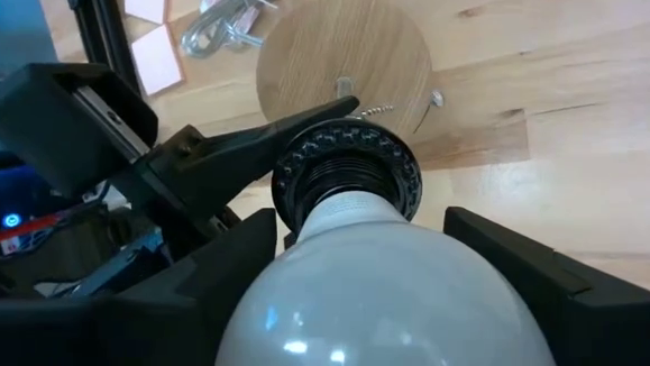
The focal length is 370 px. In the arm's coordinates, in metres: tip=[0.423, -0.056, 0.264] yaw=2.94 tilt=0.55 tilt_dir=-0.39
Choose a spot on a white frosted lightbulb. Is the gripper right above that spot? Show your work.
White frosted lightbulb: at (367, 282)
Going straight down, the gripper lands at: (500, 120)
Gap right in the image ≈ 0.021 m (measured parallel to the ground, though from here the point appears left of the landing spot)
Gap up in the image ≈ 0.012 m (measured parallel to the ground, though from here the point appears below the landing spot)
Image right, in the arm's axes = (cos(yaw), sin(yaw)) = (cos(2.94), sin(2.94)) = (-0.980, 0.200)
Image up, in the arm's axes = (-sin(yaw), cos(yaw)) = (-0.200, -0.980)
Move = gap right × image right + gap up × image up = 0.021 × (-0.980, 0.200) + 0.012 × (-0.200, -0.980) = (-0.023, -0.008) m
Goal = tip + move = (0.423, -0.056) + (-0.023, -0.008) = (0.400, -0.064) m
Distance to move = √((-0.023)² + (-0.008)²) = 0.024 m
Lined up (within 0.02 m)? 0.024 ≥ 0.02, so no
